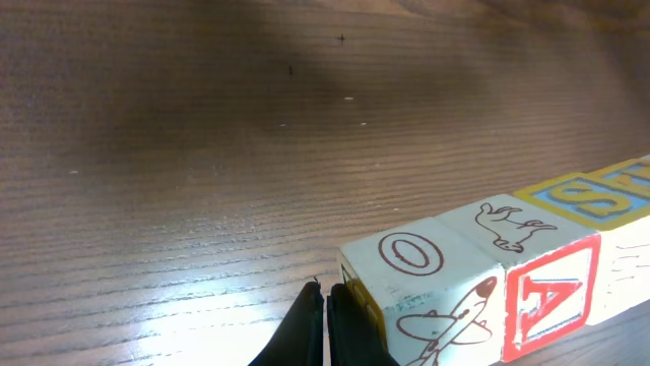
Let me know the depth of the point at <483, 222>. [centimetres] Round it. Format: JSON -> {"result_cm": 10}
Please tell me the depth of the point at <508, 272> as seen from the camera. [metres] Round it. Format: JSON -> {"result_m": 0.08}
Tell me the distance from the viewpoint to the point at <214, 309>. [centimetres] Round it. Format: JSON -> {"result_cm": 17}
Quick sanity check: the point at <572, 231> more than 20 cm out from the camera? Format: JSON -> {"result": false}
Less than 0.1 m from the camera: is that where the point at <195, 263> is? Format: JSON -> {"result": false}
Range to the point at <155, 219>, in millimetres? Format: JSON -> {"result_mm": 162}
